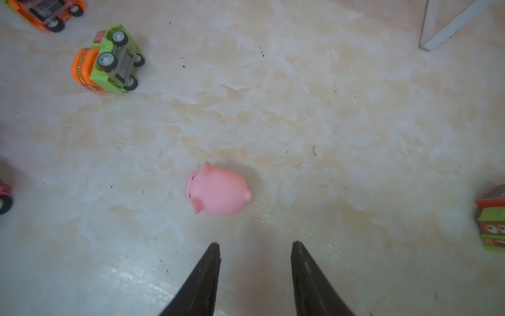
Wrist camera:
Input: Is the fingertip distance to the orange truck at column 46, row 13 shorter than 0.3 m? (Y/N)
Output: Y
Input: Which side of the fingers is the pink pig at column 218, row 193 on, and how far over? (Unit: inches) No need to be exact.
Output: 1 in to the left
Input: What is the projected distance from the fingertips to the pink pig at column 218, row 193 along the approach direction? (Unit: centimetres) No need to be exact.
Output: about 3 cm
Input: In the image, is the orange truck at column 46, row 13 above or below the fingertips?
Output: above
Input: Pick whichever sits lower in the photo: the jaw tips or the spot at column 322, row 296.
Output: the spot at column 322, row 296
